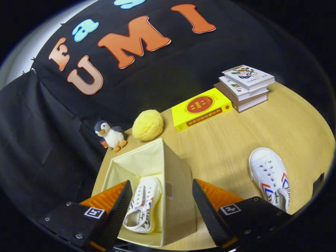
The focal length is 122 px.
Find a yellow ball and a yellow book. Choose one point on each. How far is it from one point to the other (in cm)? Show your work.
Yellow ball: at (147, 124), depth ≈ 52.0 cm
Yellow book: at (201, 108), depth ≈ 48.5 cm
Offset across the image ≈ 23.9 cm
Depth offset = 52.0 − 48.5 = 3.5 cm
Straight-line distance = √(offset across the image² + depth offset²) = √(23.9² + 3.5²) = 24.2 cm
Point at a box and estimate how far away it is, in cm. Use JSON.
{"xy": [178, 194], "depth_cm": 19.6}
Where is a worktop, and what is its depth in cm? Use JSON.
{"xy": [227, 143], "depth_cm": 33.9}
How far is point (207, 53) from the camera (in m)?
0.506
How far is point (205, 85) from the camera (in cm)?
65.7
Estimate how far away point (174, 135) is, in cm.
51.2
